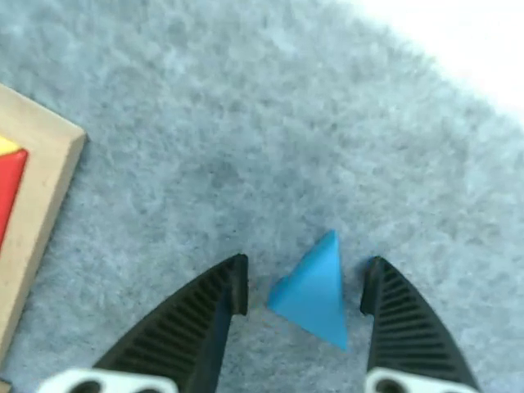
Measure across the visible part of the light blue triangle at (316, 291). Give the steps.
True size ≈ 2.4 cm
Endpoints: (269, 297), (342, 289)
Apparent size = √((342 − 269)² + (297 − 289)²) = 73 px
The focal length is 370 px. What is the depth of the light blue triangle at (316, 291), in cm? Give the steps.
Depth = focal length × true size / apparent size = 370 × 2.4 / 73 = 12.2 cm
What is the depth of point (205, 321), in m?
0.092
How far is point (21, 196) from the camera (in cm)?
10.5
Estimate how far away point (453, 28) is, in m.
0.087
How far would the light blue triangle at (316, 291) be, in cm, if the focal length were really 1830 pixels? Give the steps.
Depth = focal length × true size / apparent size = 1830 × 2.4 / 73 = 60.2 cm
